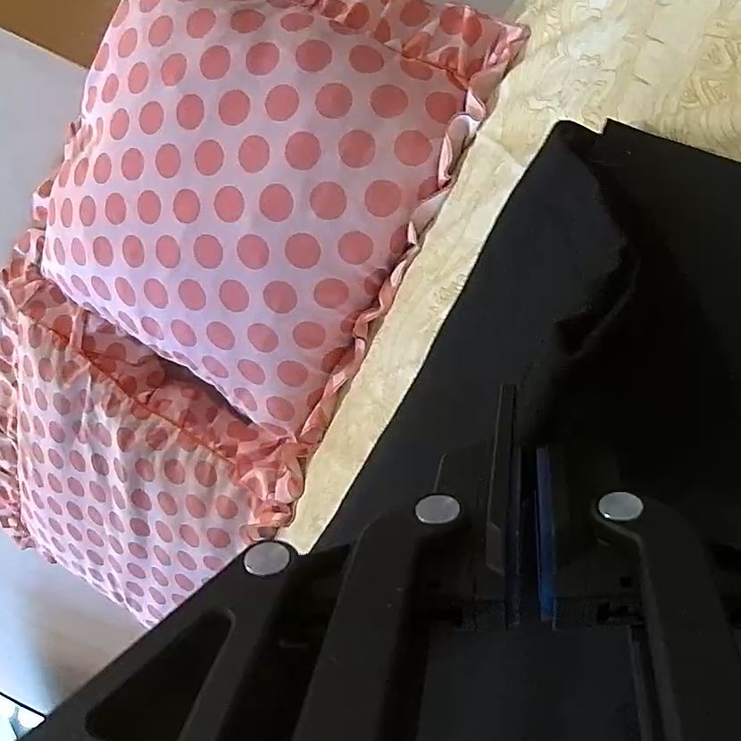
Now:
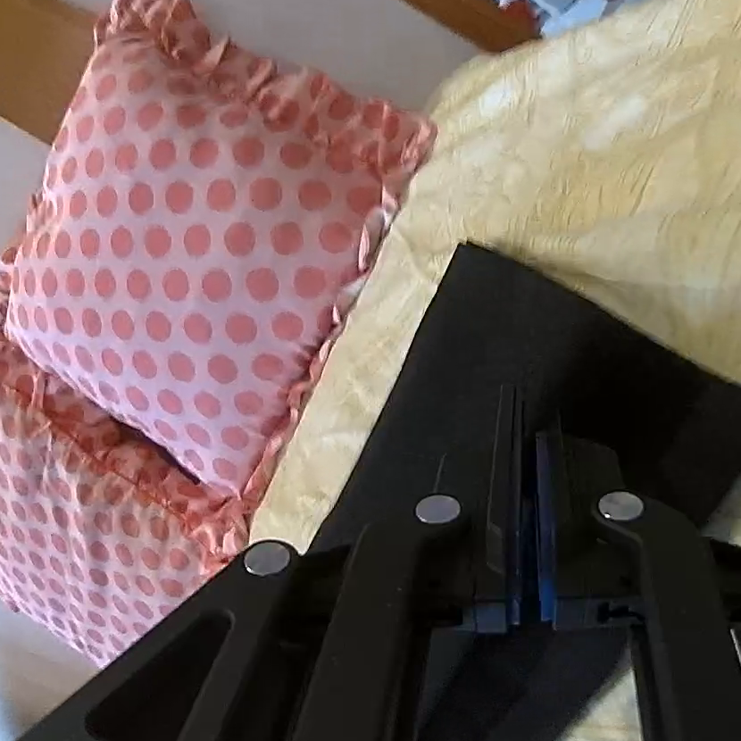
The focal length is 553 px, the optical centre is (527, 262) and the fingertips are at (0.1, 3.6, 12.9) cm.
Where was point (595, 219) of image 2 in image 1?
out of view
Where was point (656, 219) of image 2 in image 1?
out of view
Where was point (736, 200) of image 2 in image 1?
out of view
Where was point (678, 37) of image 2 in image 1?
out of view
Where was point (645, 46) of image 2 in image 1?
out of view
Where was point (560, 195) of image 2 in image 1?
[728, 67]
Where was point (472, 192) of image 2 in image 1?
[591, 81]
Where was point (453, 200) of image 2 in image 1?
[563, 93]
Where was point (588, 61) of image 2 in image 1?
out of view
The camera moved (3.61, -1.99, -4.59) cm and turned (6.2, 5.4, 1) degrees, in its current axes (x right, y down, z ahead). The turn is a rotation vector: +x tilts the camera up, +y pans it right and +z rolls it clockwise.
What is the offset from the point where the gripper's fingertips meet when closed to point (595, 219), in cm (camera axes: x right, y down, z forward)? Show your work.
In image 1: out of view, so can't triangulate
Depth by eye ≈ 19.1 cm
Right of the camera = (x - centre x) · depth / focal length = (595 - 527) · 19.1 / 553 = 2.3 cm
Down from the camera = (y - centre y) · depth / focal length = (219 - 262) · 19.1 / 553 = -1.5 cm
Offset = (right, down, depth) - fingertips = (2.3, -1.5, 19.1) - (0.1, 3.6, 12.9) = (2.2, -5.1, 6.2) cm
Would closing now pinch that exact spot? no
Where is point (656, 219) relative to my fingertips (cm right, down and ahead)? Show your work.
In image 1: out of view, so can't triangulate
Depth by eye ≈ 15.8 cm
Right of the camera = (x - centre x) · depth / focal length = (656 - 527) · 15.8 / 553 = 3.7 cm
Down from the camera = (y - centre y) · depth / focal length = (219 - 262) · 15.8 / 553 = -1.2 cm
Offset = (right, down, depth) - fingertips = (3.7, -1.2, 15.8) - (0.1, 3.6, 12.9) = (3.6, -4.8, 2.9) cm
Would closing now pinch that exact spot? no
